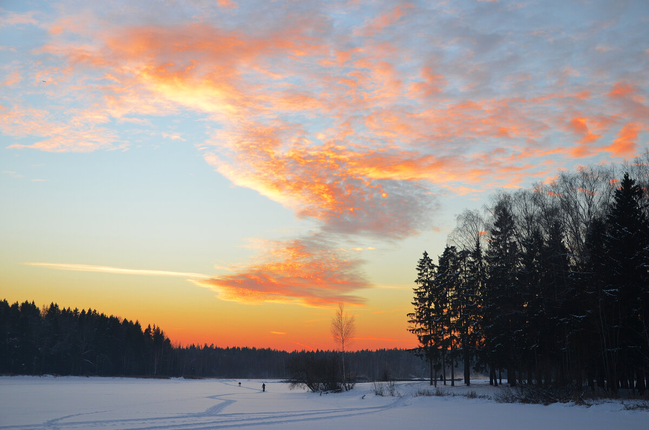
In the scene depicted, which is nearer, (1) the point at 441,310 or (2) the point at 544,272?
(2) the point at 544,272

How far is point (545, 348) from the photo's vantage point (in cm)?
4041

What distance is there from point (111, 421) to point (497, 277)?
123 ft

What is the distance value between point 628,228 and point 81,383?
75.9m

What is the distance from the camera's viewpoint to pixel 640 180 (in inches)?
1471

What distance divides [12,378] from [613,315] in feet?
307

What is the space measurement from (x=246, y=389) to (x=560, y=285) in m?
45.5

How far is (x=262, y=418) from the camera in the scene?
998 inches

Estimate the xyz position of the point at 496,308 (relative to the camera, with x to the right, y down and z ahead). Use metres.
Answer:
(17.71, 9.57, 44.12)

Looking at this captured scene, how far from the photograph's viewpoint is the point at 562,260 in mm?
38344

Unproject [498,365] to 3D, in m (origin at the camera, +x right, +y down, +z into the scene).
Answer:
(18.10, 15.66, 44.53)

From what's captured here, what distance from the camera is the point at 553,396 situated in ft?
105

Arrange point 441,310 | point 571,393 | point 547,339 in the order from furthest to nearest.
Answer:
1. point 441,310
2. point 547,339
3. point 571,393

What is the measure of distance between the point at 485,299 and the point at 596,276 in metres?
14.2

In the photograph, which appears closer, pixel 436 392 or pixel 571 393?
pixel 571 393

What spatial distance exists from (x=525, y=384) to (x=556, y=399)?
549 cm

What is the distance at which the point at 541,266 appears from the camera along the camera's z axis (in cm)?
4088

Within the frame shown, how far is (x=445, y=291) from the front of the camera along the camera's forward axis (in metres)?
53.3

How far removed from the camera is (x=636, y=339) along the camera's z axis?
32.4 metres

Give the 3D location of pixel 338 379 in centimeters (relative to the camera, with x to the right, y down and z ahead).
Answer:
(187, 2153, 5600)

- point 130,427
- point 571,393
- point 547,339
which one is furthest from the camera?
point 547,339

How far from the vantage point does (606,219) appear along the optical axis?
36.1m

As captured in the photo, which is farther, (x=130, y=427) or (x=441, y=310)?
(x=441, y=310)
